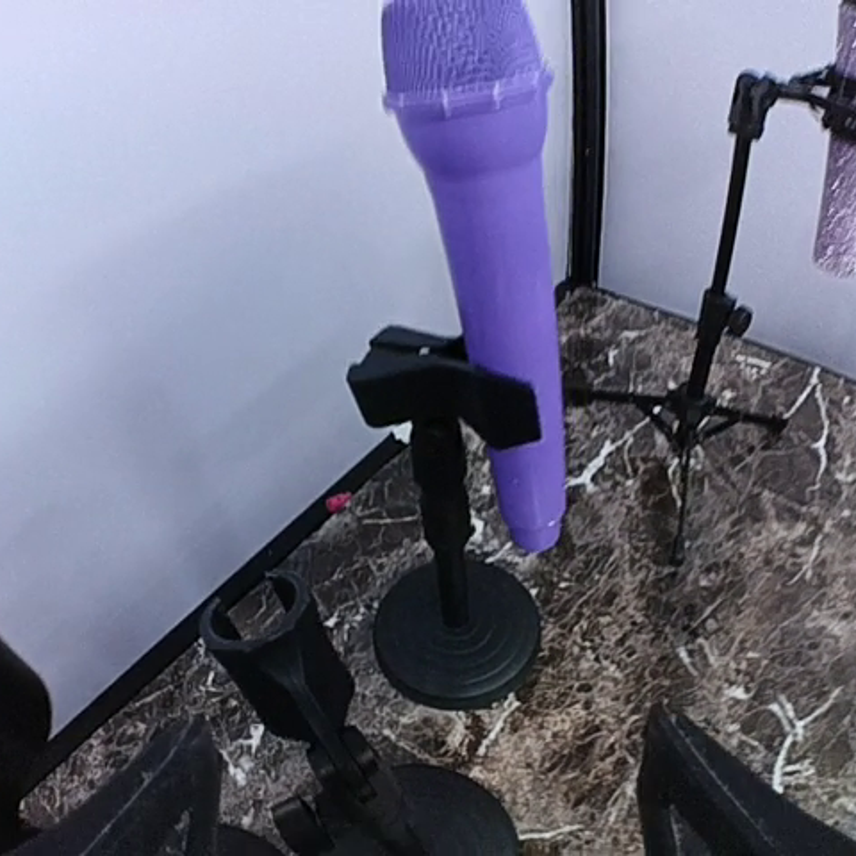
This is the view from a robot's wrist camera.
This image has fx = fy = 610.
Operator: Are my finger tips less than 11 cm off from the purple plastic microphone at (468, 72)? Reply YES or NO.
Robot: NO
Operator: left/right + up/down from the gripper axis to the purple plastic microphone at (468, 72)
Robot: right by 1.0 cm / up by 11.4 cm
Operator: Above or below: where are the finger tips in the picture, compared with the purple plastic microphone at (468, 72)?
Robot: below
